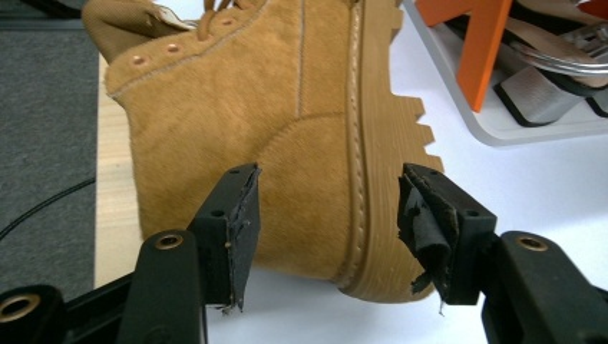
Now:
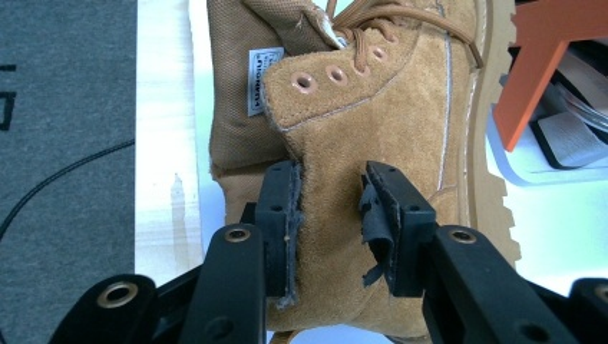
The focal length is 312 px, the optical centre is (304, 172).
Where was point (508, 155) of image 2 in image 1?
[476, 115]
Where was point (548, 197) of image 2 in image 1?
[522, 155]
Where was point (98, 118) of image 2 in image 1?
[77, 150]
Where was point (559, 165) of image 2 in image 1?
[528, 122]
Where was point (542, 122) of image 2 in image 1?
[504, 83]
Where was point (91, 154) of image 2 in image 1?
[69, 186]
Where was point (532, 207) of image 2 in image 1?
[508, 164]
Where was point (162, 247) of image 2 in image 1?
[125, 227]
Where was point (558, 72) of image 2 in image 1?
[509, 31]
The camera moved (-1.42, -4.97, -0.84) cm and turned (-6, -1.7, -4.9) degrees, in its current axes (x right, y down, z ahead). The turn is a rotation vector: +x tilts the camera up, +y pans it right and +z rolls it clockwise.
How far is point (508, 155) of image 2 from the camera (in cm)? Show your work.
Same point in image 1: (476, 115)
Lens distortion: small
With the camera's turn undone = (476, 115) rotated by (6, 1.7, 4.9) degrees = (498, 95)
Parallax in y = 95 - 155 = -60 px
Pixels from centre = 95 - 172 = -77 px
Depth = (focal length * move down - pixels from centre * move ahead) / parallax = (312 * (-4.97) - (-77) * (-0.84)) / (-60) = (-1550.64 - 64.68) / (-60) = -1615.32 / (-60) = 26.9 cm
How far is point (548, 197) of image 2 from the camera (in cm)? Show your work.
Same point in image 1: (522, 155)
Lens distortion: small
With the camera's turn undone = (522, 155) rotated by (6, 1.7, 4.9) degrees = (540, 141)
Parallax in y = 141 - 197 = -56 px
Pixels from centre = 141 - 172 = -31 px
Depth = (focal length * move down - pixels from centre * move ahead) / parallax = (312 * (-4.97) - (-31) * (-0.84)) / (-56) = (-1550.64 - 26.04) / (-56) = -1576.68 / (-56) = 28.2 cm
